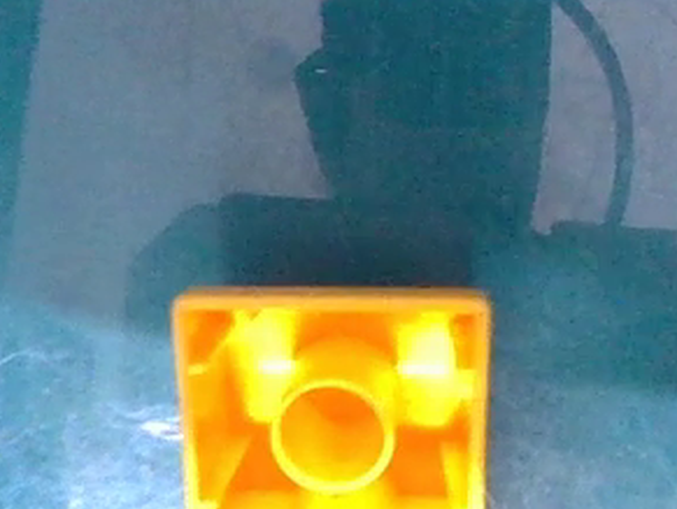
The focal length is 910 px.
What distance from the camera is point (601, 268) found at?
0.359ft

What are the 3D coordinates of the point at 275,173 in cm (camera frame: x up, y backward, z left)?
(1.0, -11.1, 0.8)

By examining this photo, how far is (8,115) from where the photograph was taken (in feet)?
0.365

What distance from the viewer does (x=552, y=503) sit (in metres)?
0.117

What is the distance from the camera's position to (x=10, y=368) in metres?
0.120

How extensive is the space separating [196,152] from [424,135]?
0.028 meters

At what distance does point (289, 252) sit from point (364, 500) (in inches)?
1.23

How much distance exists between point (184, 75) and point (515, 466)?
0.064 metres

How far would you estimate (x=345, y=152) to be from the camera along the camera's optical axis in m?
0.109

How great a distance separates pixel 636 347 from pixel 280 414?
0.149 ft

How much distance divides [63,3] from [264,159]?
0.030m

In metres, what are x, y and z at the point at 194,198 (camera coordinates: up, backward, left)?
(0.007, -0.112, 0.018)

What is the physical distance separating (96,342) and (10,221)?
0.063ft

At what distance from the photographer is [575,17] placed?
0.103 m

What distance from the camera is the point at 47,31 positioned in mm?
109

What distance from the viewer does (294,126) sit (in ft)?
0.358

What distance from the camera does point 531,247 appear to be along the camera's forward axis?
0.110 meters

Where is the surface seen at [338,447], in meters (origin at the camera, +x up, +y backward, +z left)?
(-0.021, -0.100, 0.000)
